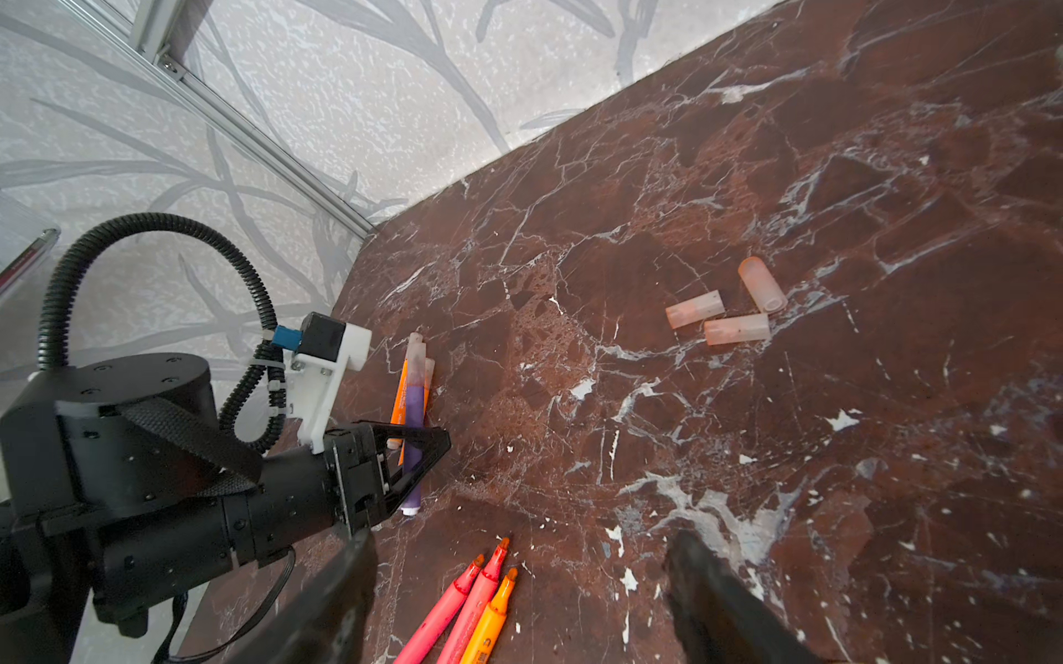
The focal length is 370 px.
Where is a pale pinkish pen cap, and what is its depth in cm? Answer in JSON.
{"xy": [758, 280], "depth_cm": 24.3}
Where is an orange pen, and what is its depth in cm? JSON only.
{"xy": [481, 644], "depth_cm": 24.3}
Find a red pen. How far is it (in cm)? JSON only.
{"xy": [444, 610], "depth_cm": 26.9}
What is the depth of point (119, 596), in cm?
18.3
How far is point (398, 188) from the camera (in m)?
0.726
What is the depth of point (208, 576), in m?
0.208
